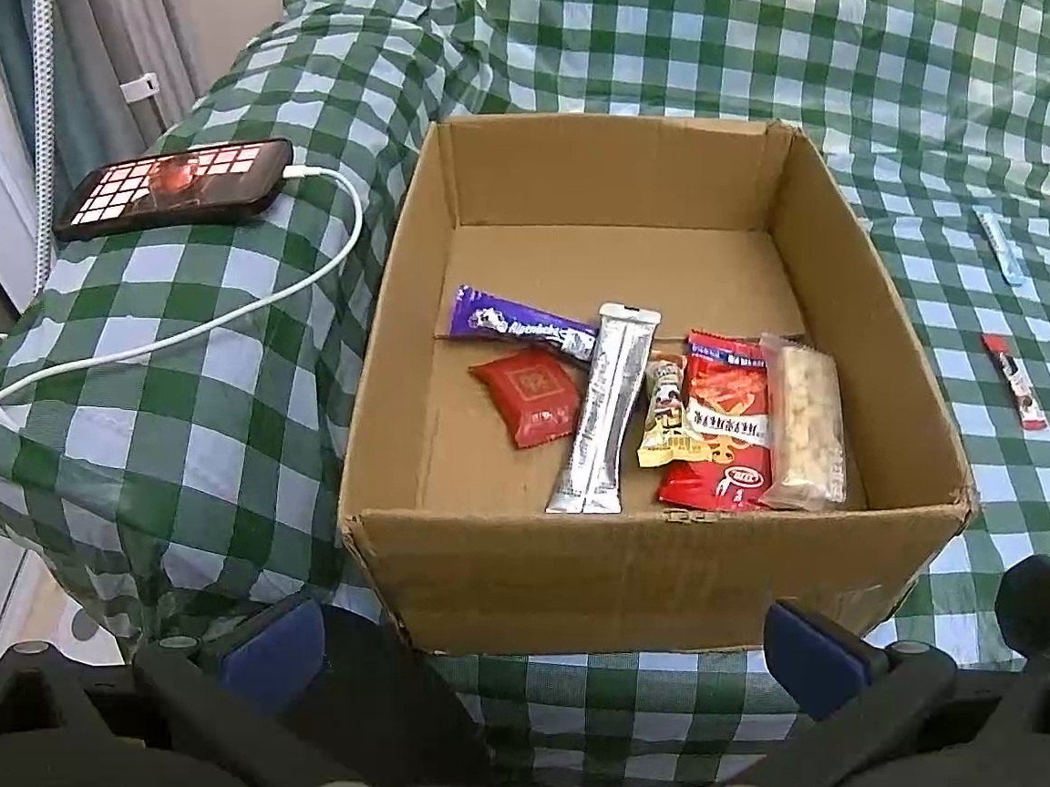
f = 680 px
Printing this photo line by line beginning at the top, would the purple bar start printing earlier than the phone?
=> No
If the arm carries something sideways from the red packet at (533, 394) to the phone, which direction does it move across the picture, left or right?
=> Left
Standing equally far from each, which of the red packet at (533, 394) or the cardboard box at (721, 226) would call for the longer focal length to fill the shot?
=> The red packet
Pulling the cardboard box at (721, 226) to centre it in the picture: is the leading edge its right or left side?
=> Left
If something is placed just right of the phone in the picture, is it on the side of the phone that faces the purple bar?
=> Yes
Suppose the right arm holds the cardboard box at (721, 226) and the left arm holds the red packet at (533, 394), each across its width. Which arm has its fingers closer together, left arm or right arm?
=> Left arm
